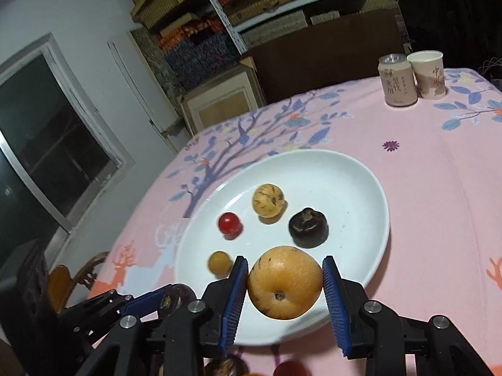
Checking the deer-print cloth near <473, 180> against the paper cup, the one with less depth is the deer-print cloth.
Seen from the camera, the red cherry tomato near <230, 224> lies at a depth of 28.6cm.
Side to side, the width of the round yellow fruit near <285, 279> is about 3.7cm.
